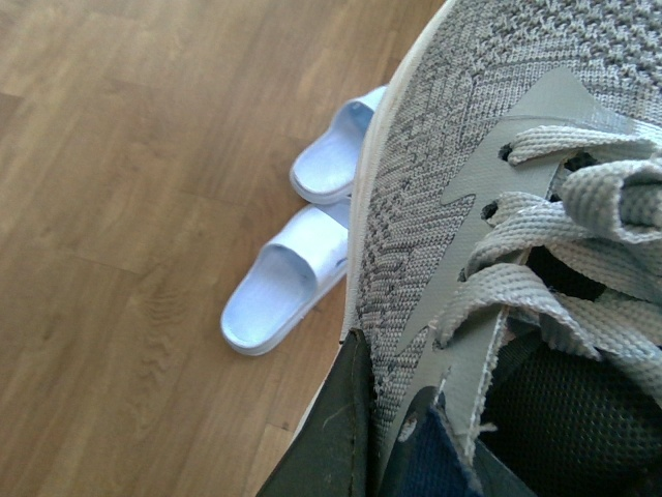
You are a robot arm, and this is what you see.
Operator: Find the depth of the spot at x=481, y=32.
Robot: 11.0 cm
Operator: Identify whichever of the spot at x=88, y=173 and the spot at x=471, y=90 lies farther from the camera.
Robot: the spot at x=88, y=173
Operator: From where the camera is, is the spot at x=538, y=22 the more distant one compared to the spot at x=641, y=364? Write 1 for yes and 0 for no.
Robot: 1
